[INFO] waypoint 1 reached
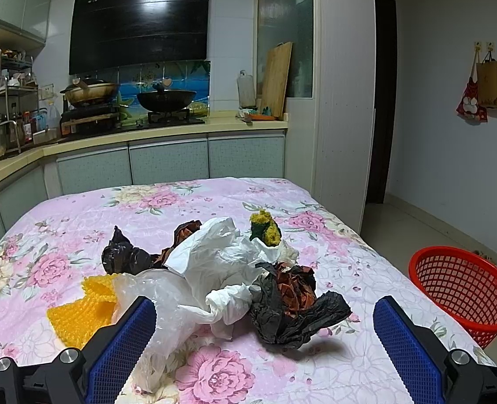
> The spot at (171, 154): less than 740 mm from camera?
no
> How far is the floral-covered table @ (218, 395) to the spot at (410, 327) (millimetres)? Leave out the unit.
153
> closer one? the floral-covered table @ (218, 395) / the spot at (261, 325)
floral-covered table @ (218, 395)
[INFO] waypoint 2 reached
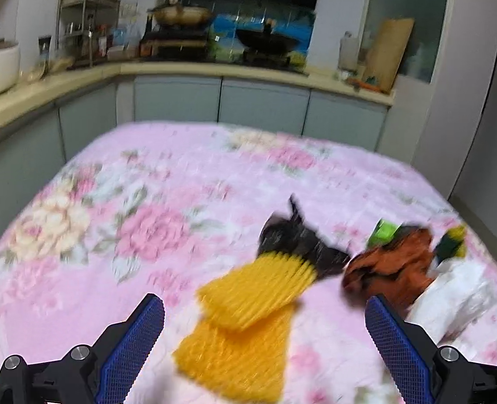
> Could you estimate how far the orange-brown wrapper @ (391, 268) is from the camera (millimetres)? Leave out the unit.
177
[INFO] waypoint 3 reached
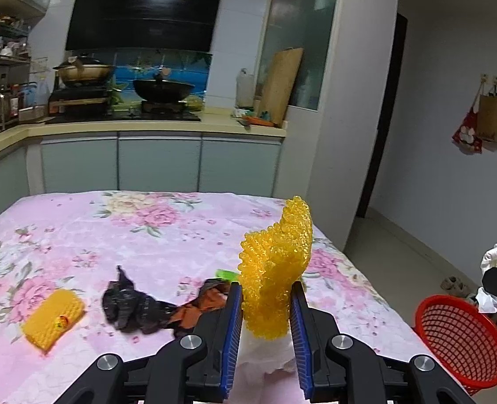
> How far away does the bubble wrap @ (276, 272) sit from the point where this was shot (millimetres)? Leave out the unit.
105
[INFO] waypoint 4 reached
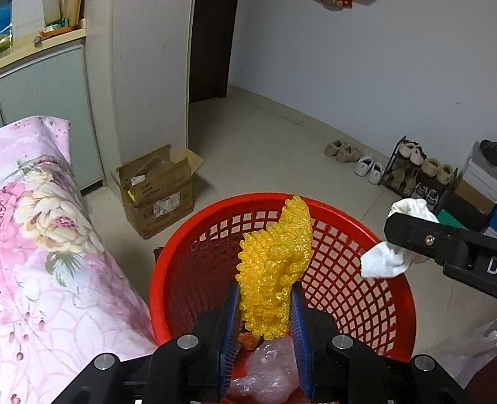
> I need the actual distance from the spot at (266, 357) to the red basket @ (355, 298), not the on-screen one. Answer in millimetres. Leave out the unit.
111
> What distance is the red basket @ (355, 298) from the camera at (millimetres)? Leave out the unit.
249
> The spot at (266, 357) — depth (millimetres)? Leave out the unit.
244
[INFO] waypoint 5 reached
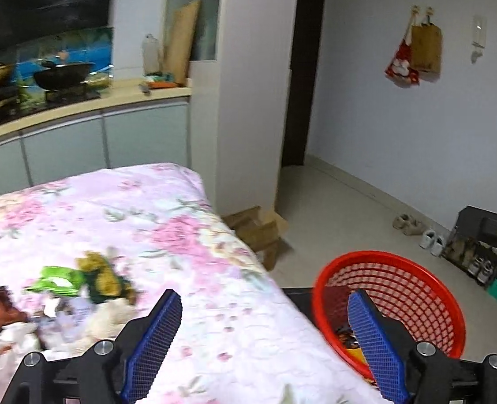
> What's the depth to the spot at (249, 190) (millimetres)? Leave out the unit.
1197
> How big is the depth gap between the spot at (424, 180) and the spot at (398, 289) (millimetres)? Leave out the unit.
1278
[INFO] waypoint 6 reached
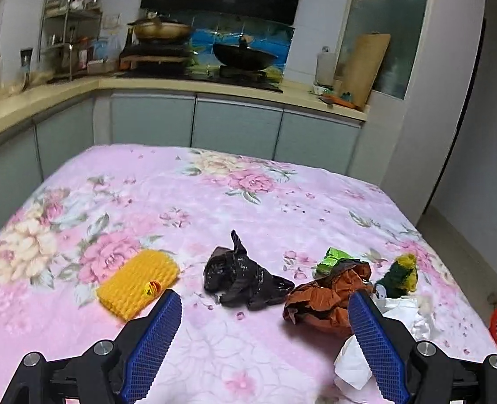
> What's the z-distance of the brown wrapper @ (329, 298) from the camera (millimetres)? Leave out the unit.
193
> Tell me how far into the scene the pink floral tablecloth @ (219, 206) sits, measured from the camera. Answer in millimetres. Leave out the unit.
381
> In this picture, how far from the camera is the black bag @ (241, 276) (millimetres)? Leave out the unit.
220
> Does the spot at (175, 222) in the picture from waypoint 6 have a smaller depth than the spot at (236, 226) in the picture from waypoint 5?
yes
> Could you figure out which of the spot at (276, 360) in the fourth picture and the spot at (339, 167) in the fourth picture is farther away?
spot at (339, 167) in the fourth picture
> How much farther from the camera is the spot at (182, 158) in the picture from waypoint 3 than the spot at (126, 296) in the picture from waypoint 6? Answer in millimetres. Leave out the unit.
936
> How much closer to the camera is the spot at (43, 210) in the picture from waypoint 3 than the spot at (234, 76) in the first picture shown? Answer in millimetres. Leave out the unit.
1243
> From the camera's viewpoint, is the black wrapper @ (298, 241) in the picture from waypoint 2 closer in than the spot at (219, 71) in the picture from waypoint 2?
yes
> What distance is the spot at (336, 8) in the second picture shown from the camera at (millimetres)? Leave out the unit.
1260
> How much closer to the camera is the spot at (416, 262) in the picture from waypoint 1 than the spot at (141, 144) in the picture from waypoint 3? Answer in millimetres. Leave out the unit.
703
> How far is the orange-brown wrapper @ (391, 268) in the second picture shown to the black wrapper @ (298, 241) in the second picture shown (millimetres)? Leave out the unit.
76
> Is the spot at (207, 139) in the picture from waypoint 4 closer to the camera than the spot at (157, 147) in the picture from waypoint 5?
no
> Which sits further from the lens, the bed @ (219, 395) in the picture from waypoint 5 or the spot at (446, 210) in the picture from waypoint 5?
spot at (446, 210) in the picture from waypoint 5
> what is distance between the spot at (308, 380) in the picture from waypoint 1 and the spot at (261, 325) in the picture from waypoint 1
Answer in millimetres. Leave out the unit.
60
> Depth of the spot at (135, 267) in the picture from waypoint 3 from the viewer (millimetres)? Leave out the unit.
340
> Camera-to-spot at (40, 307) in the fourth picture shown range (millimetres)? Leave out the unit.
125
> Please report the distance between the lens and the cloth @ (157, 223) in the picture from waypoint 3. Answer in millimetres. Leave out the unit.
451
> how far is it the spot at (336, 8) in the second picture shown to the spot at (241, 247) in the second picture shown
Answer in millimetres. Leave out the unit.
1663
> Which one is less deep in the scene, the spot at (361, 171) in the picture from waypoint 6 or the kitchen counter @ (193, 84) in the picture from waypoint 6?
kitchen counter @ (193, 84) in the picture from waypoint 6
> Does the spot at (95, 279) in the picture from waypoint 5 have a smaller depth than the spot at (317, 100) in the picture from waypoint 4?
yes
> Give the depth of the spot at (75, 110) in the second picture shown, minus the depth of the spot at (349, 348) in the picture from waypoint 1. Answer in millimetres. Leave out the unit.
484
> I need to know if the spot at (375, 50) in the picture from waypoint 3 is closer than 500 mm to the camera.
no
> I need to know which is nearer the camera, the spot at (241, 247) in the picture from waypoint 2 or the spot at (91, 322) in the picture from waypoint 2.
spot at (91, 322) in the picture from waypoint 2
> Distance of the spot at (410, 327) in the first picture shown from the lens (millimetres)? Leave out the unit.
75
